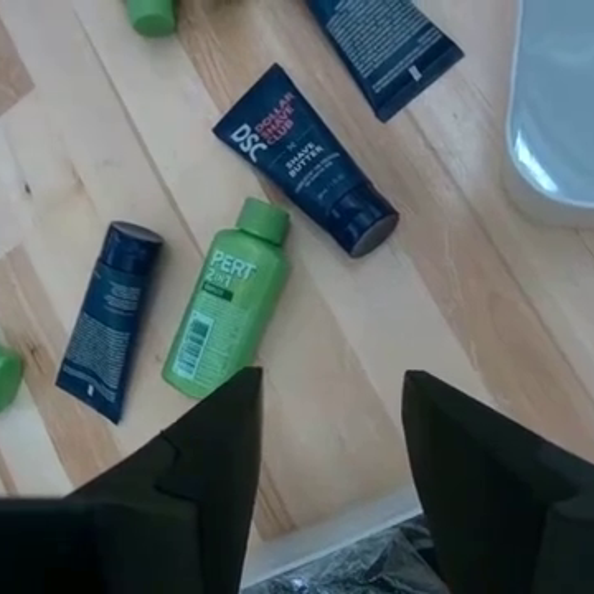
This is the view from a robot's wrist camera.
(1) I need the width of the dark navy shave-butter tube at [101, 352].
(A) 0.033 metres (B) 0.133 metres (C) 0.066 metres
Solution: A
